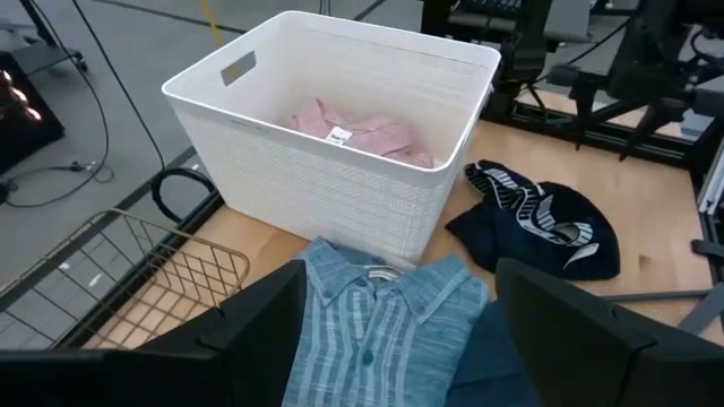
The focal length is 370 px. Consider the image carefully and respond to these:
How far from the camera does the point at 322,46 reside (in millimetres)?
627

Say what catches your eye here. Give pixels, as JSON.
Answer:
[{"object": "white perforated plastic bin", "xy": [338, 135]}]

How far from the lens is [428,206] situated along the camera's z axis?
384mm

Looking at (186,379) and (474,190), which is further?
(474,190)

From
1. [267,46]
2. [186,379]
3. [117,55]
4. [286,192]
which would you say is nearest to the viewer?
[186,379]

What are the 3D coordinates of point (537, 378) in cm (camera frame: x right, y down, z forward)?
(4.1, 4.0, 8.5)

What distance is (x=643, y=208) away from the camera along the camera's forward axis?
623 mm

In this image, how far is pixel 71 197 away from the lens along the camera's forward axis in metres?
1.94

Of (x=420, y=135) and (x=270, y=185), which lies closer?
(x=270, y=185)

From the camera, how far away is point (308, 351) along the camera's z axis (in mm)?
363

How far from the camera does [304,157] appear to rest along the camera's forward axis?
0.41 meters

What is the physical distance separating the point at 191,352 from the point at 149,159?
2.44 m

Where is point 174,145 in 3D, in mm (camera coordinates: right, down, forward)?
(-1095, -359, 2095)

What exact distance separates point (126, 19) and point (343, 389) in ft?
12.99

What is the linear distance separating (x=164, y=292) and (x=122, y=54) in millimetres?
3070

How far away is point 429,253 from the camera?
0.55m

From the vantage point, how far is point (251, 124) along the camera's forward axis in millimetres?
399

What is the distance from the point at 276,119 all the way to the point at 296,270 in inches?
23.51
